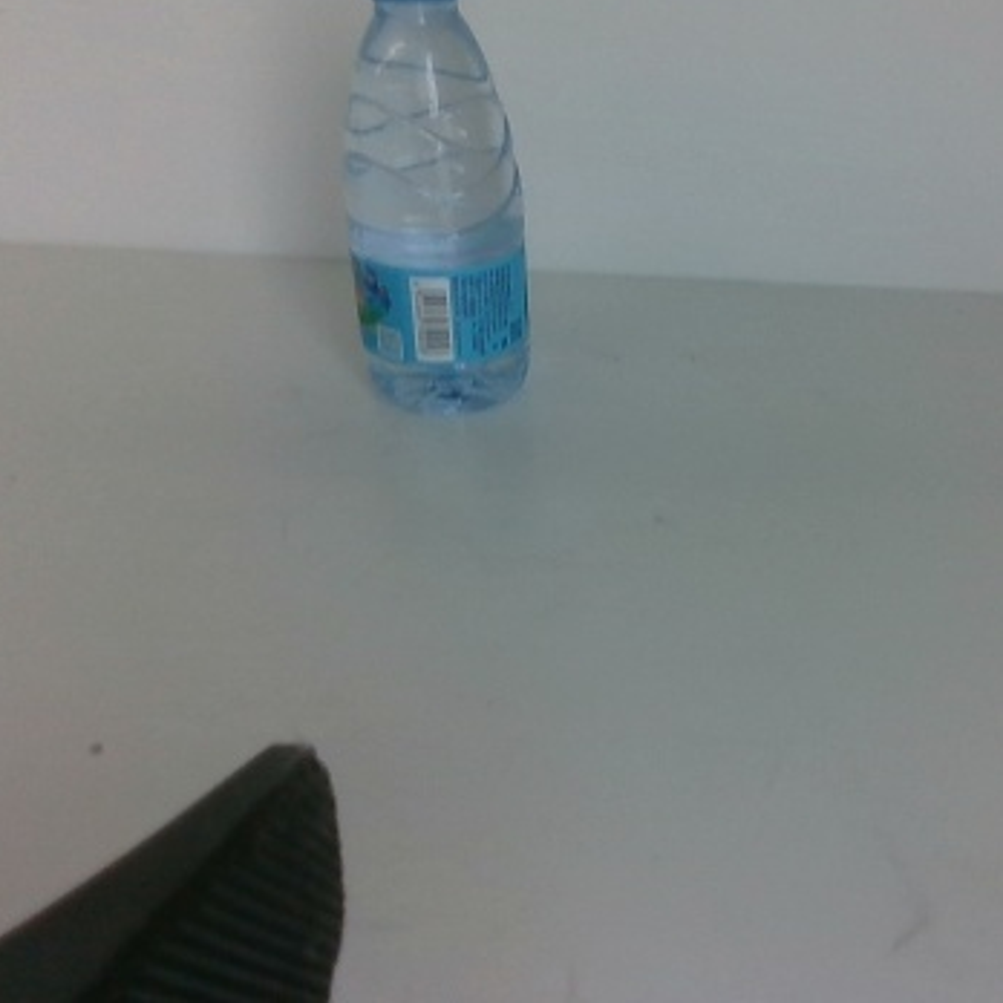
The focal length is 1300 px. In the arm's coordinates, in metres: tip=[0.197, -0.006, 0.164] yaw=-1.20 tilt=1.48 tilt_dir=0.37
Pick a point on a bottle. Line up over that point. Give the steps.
Bottle: pixel (430, 168)
Where the gripper would land: below the image
Offset right in the image: about -0.093 m
Offset up in the image: about 0.385 m
Image right, in the arm's axes = (cos(yaw), sin(yaw)) = (cos(-1.20), sin(-1.20)) = (0.362, -0.932)
Image up, in the arm's axes = (-sin(yaw), cos(yaw)) = (0.932, 0.362)
Move = offset right * image right + offset up * image up = -0.093 * (0.362, -0.932) + 0.385 * (0.932, 0.362) = (0.325, 0.226) m
New position = tip + move = (0.197, -0.006) + (0.325, 0.226) = (0.522, 0.220) m
Distance to move = sqrt(0.325^2 + 0.226^2) = 0.396 m
Lined up before moving (within 0.02 m)? 0.396 >= 0.02, so no
